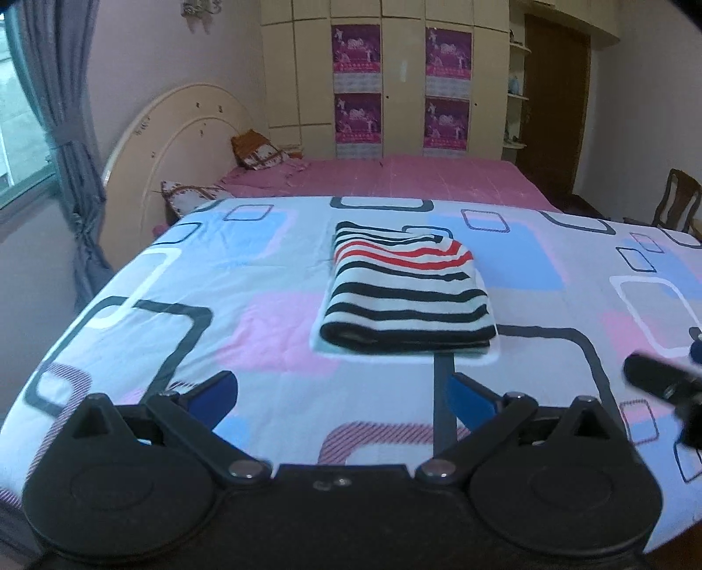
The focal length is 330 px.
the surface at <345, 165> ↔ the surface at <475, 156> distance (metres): 1.3
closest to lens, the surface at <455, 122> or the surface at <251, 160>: surface at <251, 160>
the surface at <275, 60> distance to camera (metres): 2.1
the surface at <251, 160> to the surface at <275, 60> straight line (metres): 1.1
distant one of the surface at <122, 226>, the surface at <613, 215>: surface at <613, 215>
